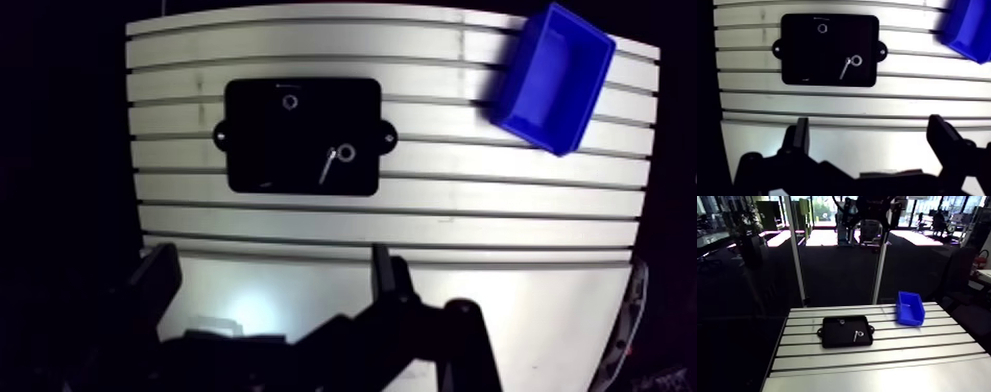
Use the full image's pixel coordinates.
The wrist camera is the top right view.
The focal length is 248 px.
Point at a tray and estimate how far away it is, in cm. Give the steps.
Position in the image: (805, 54)
Edges: (771, 48), (887, 51)
Size in pixels = sqrt((887 - 771)^2 + (51 - 48)^2) = 116 px
True size ≈ 24.4 cm
Depth = focal length * true size / size in pixels = 248 * 24.4 / 116 = 52.2 cm
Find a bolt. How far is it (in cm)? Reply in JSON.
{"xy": [844, 70], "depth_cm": 51.4}
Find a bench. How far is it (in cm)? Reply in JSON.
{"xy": [811, 105], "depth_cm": 55.5}
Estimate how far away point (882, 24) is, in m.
0.49
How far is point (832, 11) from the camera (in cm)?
49.0
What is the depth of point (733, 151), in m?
0.59
